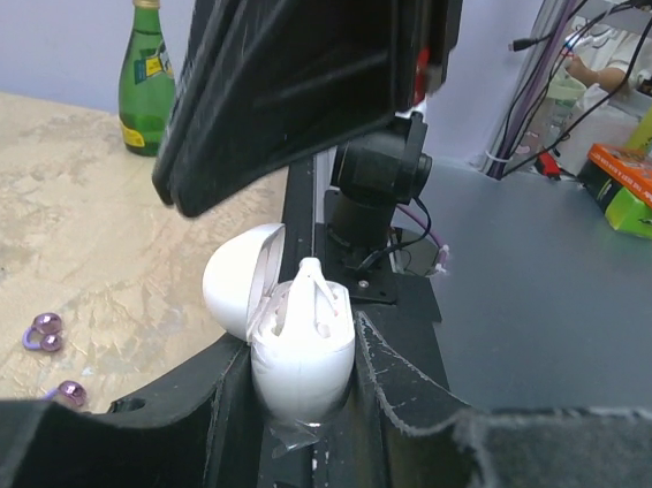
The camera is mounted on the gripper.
Tell me the distance from the viewpoint to the spot at pixel (501, 165). (in cm)
72.8
Please verify whether the lens is less than 28 centimeters from the spot at pixel (23, 46).
no
Can you tell how far the spot at pixel (604, 45) is from the camera, in cm?
67.9
How far from the camera would you say the spot at pixel (110, 312) is, in cm?
36.3
The spot at pixel (111, 147) — depth, in cm?
57.6
Can you tell me whether the spot at pixel (354, 370) or the spot at pixel (513, 381) is closer to the camera?
spot at pixel (354, 370)
